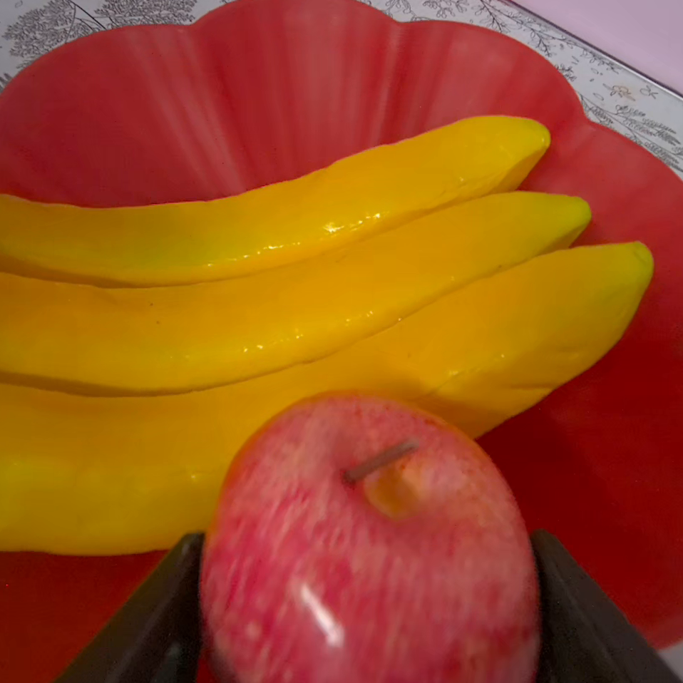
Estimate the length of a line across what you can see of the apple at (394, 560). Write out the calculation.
Physical size: about 5.5 cm
Edges: (202, 560), (533, 560)
Apparent size = 533 - 202 = 331 px
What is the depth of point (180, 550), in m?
0.085
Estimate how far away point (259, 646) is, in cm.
6.9
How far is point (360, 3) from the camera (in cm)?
21.1
